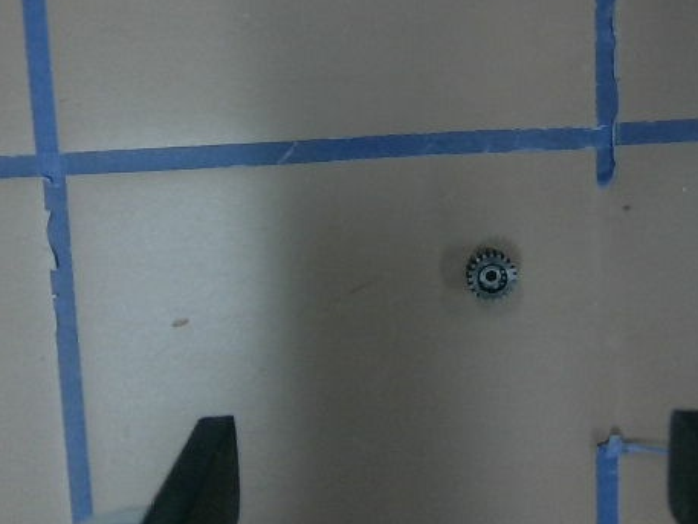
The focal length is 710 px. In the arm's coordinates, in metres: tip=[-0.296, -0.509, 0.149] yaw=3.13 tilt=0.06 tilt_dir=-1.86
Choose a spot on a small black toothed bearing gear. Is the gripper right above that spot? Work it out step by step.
Small black toothed bearing gear: pixel (492, 274)
Going straight down, the gripper lands at: (419, 281)
Offset right in the image ≈ 0.032 m
Offset up in the image ≈ 0.003 m
Image right, in the arm's axes = (cos(yaw), sin(yaw)) = (cos(3.13), sin(3.13)) = (-1.000, 0.012)
Image up, in the arm's axes = (-sin(yaw), cos(yaw)) = (-0.012, -1.000)
Move = offset right · image right + offset up · image up = 0.032 · (-1.000, 0.012) + 0.003 · (-0.012, -1.000) = (-0.032, -0.003) m
Goal = tip + move = (-0.296, -0.509) + (-0.032, -0.003) = (-0.328, -0.512) m
Length of the move = √((-0.032)² + (-0.003)²) = 0.032 m
Lined up (within 0.02 m)? 0.032 ≥ 0.02, so no
